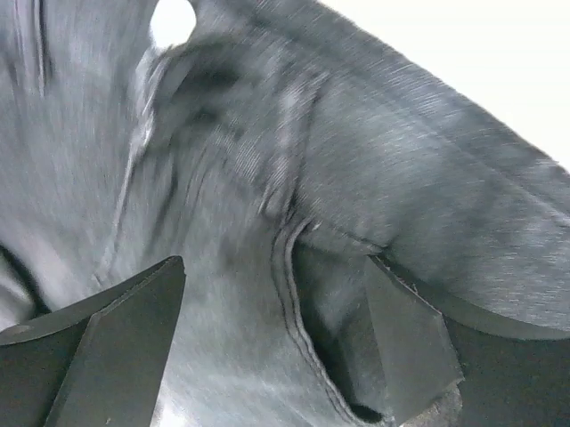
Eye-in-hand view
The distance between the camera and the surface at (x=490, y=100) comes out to 104 millimeters.
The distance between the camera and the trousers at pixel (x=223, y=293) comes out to 171 millimeters.
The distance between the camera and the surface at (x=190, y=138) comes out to 142 millimeters.
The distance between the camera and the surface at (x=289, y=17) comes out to 108 millimeters.
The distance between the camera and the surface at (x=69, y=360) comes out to 71 millimeters.
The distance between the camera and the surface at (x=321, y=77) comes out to 114 millimeters.
